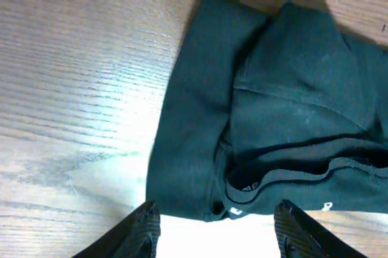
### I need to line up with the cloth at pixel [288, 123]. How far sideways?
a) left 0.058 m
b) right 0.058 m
b

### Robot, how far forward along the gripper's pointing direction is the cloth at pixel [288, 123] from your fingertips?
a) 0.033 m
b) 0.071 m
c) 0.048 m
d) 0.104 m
d

